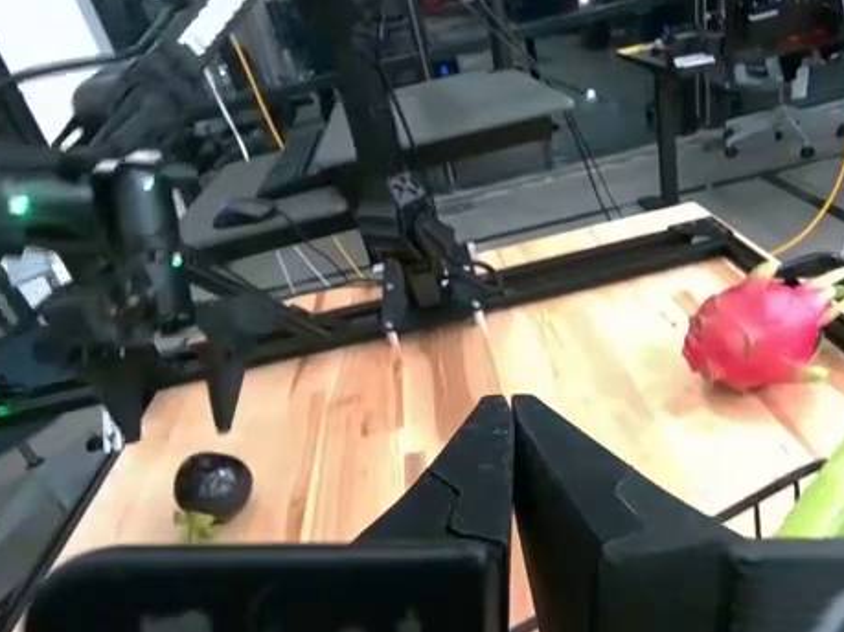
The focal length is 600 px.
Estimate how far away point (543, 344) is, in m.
0.641
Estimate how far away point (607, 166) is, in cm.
363.2
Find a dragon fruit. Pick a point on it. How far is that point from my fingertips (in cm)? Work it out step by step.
Where the fingertips would meet: pixel (517, 416), depth ~ 10.9 cm
Dragon fruit: pixel (752, 337), depth ~ 47.0 cm
Ahead = object depth - fingertip depth = 47.0 - 10.9 = 36.1 cm
Right of the fingertips ~ 22.2 cm
Down from the fingertips ~ -0.1 cm
Total distance = sqrt(ahead**2 + right**2 + down**2) = sqrt(36.1**2 + 22.2**2 + (-0.1)**2) = 42.4 cm
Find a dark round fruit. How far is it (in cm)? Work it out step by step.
Position in the image: (214, 478)
Edge pixels: (177, 473), (249, 497)
Size in the image = sqrt((249 - 177)**2 + (497 - 473)**2) = 76 px
Real size ~ 6.1 cm
Distance = focal length * real size / size in the image = 600 * 6.1 / 76 = 48.2 cm
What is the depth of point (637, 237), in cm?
78.4
